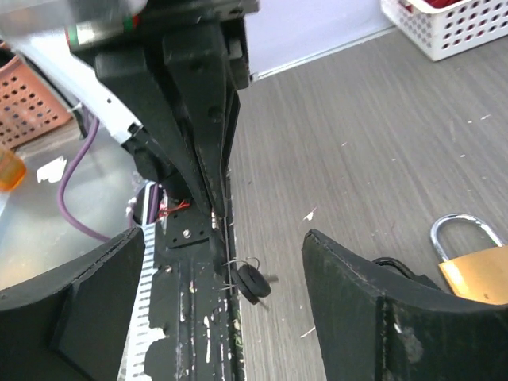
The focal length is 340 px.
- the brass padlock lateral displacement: 9.3 inches right
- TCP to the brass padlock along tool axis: 2.1 inches
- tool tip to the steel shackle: 12.4 inches
